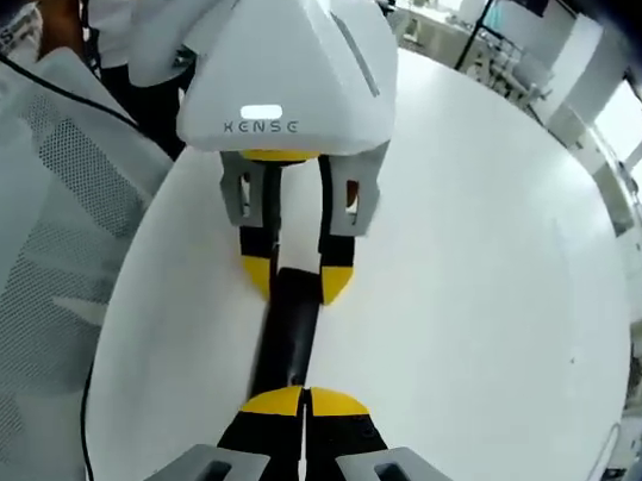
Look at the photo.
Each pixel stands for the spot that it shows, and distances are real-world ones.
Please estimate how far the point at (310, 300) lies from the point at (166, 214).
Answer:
169 millimeters
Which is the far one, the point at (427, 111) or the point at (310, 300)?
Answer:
the point at (427, 111)
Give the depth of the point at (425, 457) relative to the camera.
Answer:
150 millimeters
